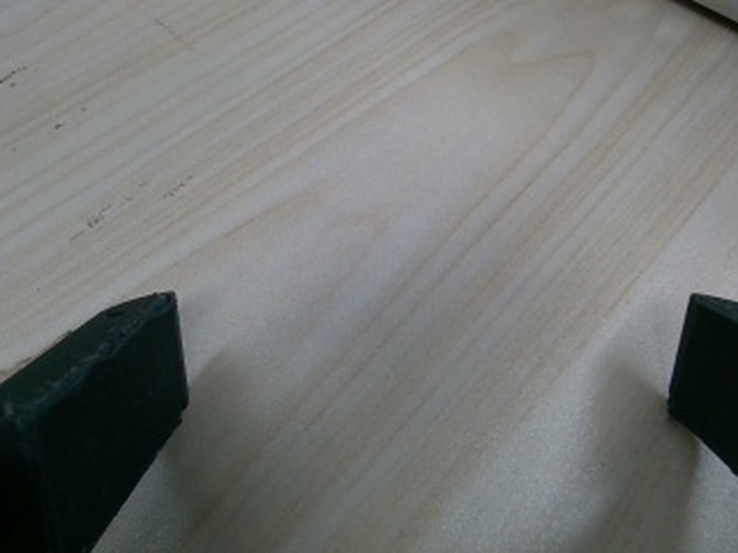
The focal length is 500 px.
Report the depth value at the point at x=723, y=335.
7.4 cm.
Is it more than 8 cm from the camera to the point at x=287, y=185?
Yes.
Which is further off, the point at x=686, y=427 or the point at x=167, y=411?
The point at x=686, y=427.
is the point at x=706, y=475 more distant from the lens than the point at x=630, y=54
No.
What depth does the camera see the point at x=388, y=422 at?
10.1 cm.
